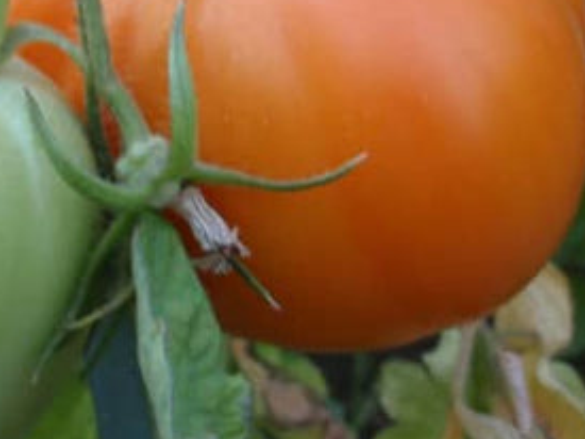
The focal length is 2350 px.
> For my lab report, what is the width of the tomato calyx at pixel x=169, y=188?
1.5 inches
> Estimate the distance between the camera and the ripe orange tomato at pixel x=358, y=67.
13.0 inches
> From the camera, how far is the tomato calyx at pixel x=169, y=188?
12.2 inches
